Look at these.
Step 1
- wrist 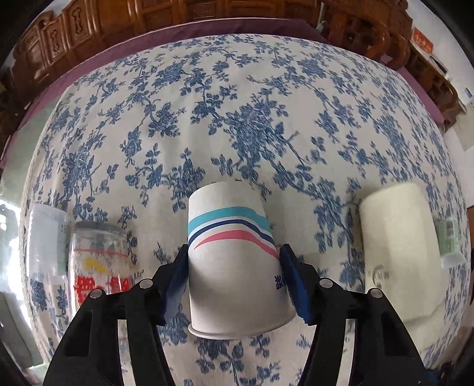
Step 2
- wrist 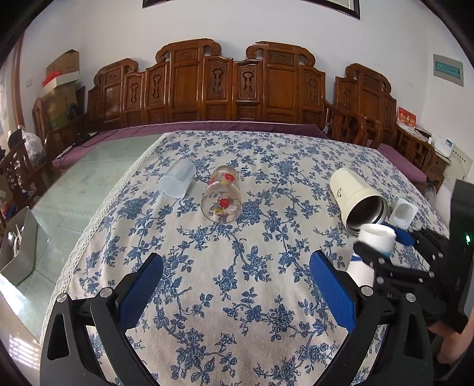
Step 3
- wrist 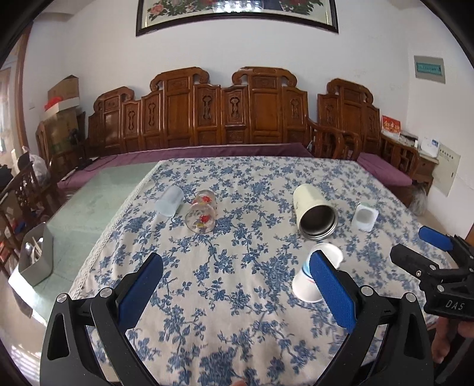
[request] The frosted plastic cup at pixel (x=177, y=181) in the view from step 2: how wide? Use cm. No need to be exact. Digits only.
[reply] 5
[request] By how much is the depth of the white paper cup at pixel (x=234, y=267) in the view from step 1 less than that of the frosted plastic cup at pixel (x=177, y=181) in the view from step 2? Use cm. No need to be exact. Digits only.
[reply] 23
